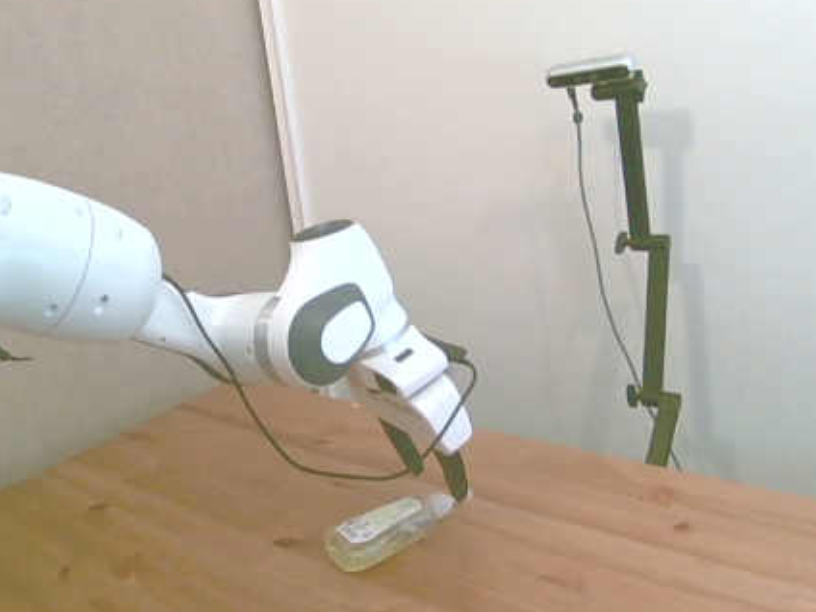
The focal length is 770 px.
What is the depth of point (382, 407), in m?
0.877
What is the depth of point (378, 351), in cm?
78.8
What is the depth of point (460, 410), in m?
0.777
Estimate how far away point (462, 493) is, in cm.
86.0
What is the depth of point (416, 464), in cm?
93.4
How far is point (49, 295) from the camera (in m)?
0.521
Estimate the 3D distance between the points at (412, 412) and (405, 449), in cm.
13.0
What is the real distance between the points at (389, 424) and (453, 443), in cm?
14.8
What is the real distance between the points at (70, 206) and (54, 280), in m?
0.056
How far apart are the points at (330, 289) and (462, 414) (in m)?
0.191
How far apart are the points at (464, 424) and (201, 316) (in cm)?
28.7
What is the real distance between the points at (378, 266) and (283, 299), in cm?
10.9
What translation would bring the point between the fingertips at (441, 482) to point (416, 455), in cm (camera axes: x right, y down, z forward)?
-2.7, -2.6, 2.7
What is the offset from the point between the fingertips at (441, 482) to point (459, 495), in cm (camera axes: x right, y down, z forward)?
1.4, 0.3, -4.8
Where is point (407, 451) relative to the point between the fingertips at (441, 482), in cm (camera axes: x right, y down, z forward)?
-4.0, -3.3, 1.9
